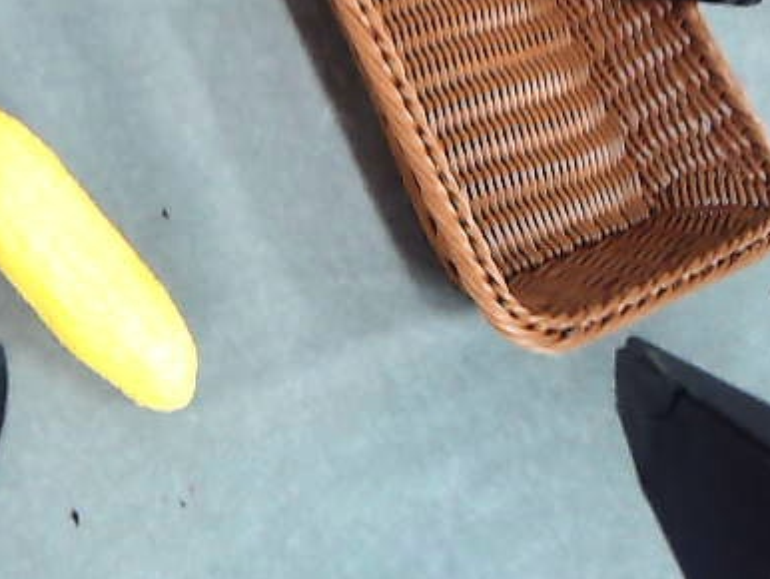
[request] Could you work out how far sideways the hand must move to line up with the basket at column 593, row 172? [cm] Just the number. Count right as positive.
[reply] +14.5
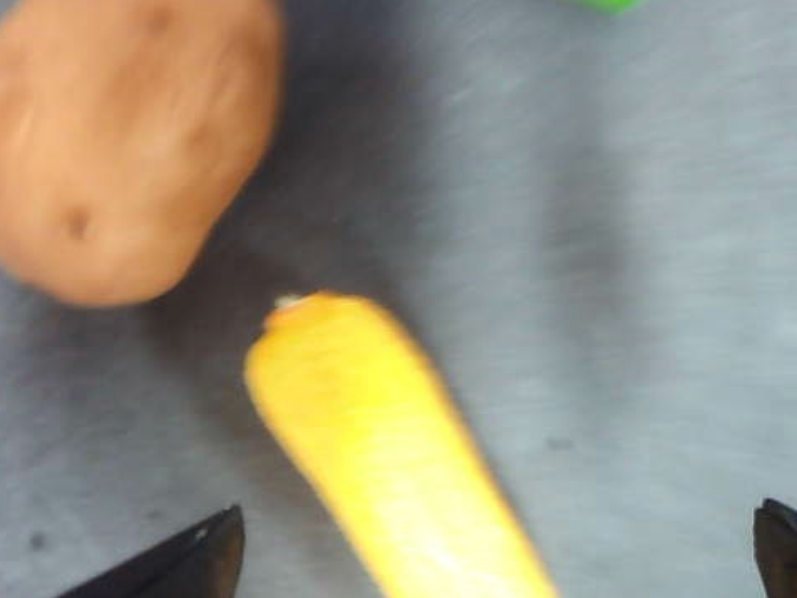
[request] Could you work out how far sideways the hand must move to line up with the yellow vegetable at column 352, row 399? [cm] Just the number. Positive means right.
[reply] -3.7
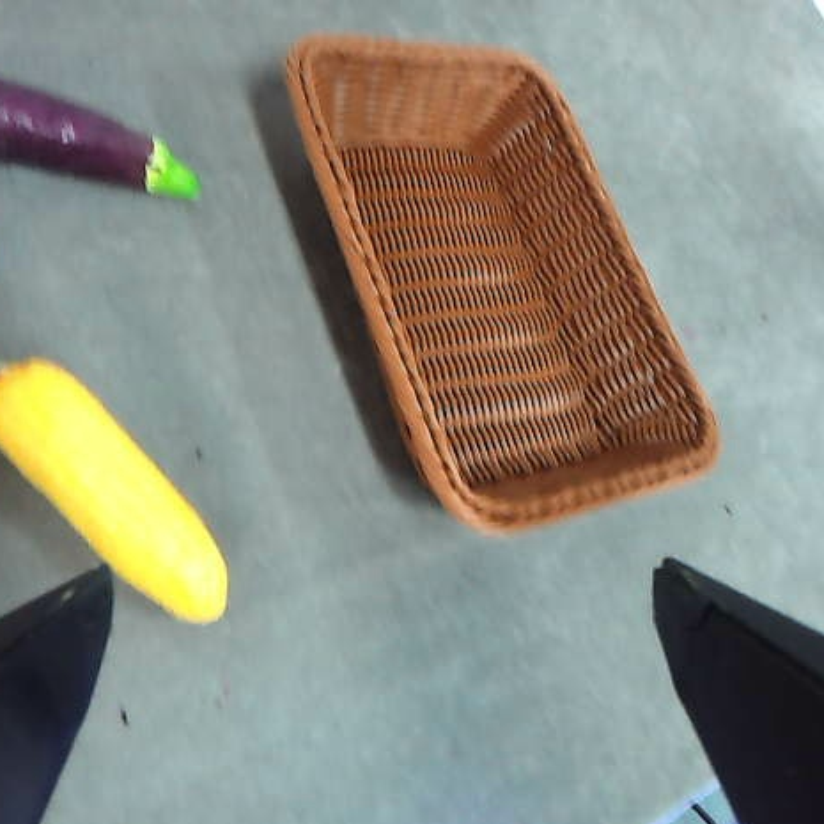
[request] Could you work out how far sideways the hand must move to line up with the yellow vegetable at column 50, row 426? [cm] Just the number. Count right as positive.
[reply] -13.6
